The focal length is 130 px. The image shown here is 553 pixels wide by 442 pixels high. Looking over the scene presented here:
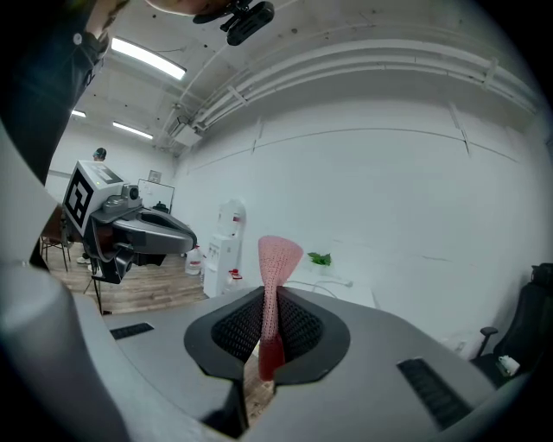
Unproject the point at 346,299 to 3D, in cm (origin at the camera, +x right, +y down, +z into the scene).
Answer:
(41.8, 44.7, 65.3)

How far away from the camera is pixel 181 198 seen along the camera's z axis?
10.061 feet

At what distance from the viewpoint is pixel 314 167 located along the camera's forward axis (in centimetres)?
120.3

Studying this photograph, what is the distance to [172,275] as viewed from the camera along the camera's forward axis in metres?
1.748

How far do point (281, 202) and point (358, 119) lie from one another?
1.185 m

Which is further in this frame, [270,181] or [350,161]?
[270,181]

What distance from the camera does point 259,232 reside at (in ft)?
4.903

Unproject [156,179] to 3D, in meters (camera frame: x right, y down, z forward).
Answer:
(-4.064, -1.508, 3.448)

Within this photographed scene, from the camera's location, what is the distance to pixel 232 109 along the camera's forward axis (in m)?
1.570

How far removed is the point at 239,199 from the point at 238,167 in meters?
0.530

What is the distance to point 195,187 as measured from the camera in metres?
2.623

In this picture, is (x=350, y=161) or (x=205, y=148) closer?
(x=350, y=161)

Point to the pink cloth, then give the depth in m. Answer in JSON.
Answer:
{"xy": [276, 268], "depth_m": 0.107}

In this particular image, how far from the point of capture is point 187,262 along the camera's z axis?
200.1 cm

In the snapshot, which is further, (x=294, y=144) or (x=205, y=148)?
(x=205, y=148)

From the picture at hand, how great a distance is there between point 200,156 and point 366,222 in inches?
138.13

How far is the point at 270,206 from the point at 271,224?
196 mm

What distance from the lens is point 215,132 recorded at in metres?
2.518
